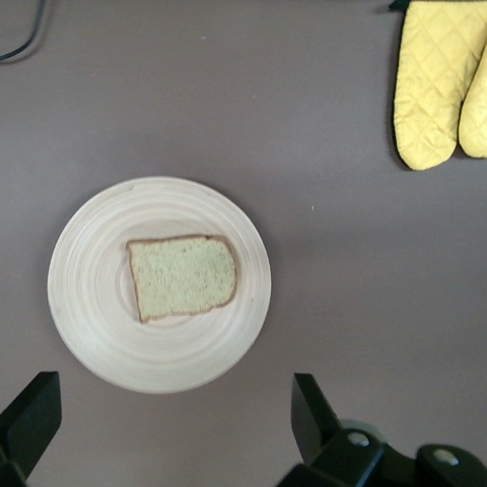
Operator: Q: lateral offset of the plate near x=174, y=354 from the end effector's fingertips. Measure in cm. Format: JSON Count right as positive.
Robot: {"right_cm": -3}
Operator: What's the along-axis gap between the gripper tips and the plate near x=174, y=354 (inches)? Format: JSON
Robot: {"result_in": 16}
